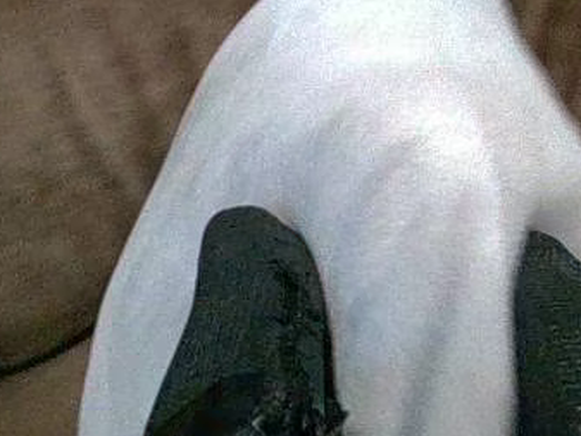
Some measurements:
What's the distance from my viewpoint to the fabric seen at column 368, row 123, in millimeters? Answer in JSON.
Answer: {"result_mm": 81}
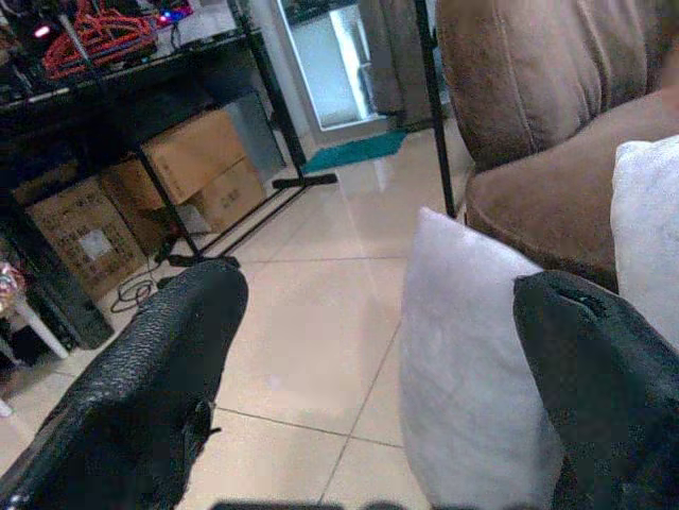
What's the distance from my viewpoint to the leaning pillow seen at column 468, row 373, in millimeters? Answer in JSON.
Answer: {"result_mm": 435}
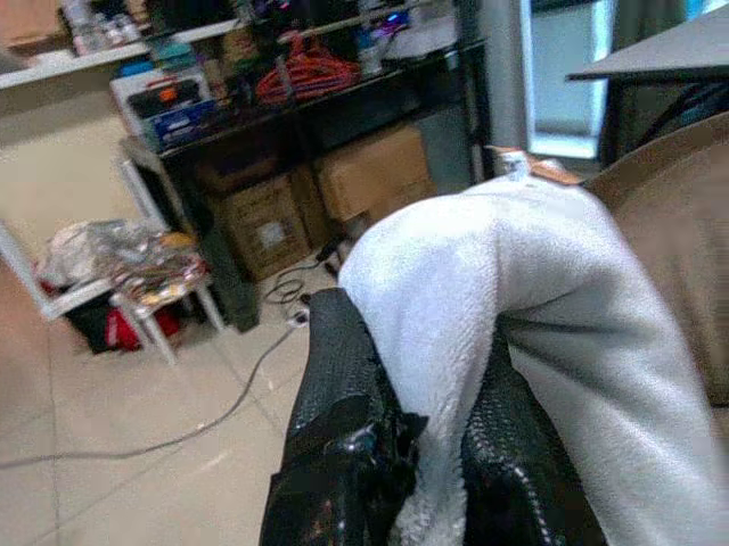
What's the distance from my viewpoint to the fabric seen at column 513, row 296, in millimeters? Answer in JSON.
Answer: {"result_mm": 76}
